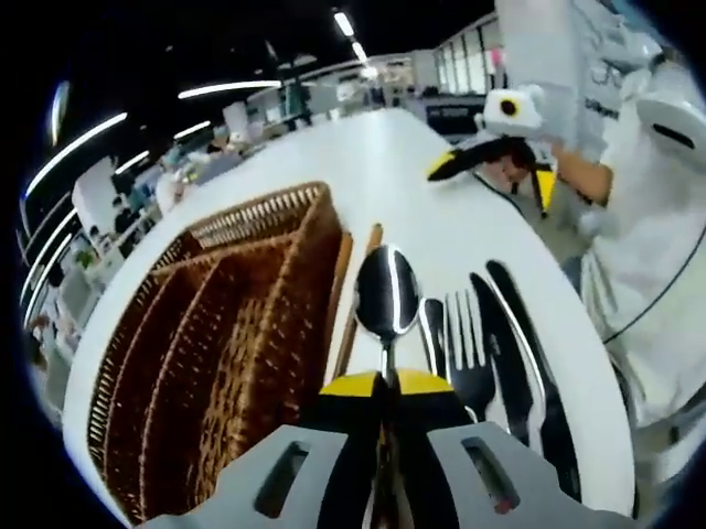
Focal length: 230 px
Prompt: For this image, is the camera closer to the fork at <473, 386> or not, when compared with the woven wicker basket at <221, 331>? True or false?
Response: True.

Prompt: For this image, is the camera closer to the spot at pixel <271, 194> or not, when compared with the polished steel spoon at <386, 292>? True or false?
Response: False.

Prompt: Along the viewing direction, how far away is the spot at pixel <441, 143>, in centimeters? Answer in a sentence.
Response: In this image, the depth of the spot at pixel <441, 143> is roughly 42.7 cm.

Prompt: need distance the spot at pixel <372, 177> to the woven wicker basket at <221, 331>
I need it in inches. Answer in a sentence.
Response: The real-world distance between the spot at pixel <372, 177> and the woven wicker basket at <221, 331> is approximately 11.2 in.

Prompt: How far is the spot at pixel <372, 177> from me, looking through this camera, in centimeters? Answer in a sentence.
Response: From the viewpoint of this photo, the spot at pixel <372, 177> is 33.0 cm away.

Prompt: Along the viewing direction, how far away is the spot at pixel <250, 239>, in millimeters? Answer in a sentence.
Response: The spot at pixel <250, 239> has a depth from the camera of 266 mm.

